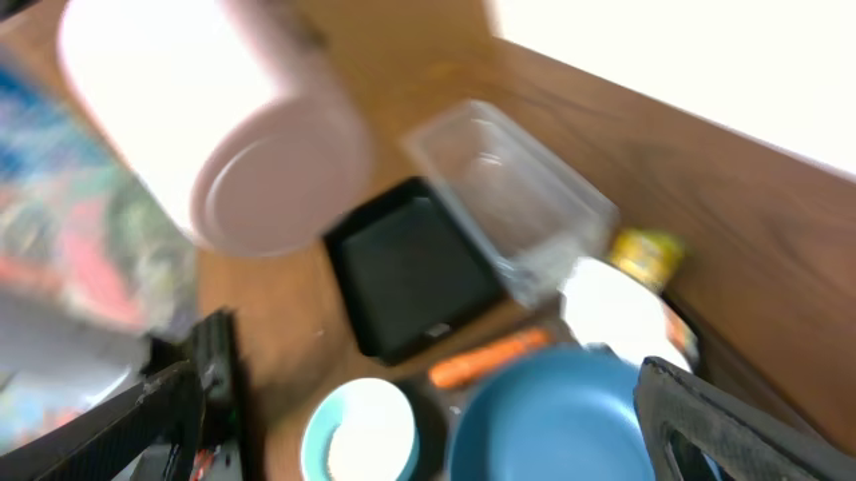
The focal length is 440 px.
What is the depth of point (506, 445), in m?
0.41
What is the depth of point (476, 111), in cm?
66.3
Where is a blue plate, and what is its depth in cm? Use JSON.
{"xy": [549, 428], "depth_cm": 40.7}
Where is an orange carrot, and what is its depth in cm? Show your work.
Position in the image: (471, 365)
Endpoints: (432, 381), (549, 334)
Size in pixels = √((549 - 432)² + (381 - 334)²) = 126 px
Physical size ≈ 13.3 cm
Depth = focal length · physical size / size in pixels = 440 · 13.3 / 126 = 46.4 cm
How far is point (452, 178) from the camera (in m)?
0.71
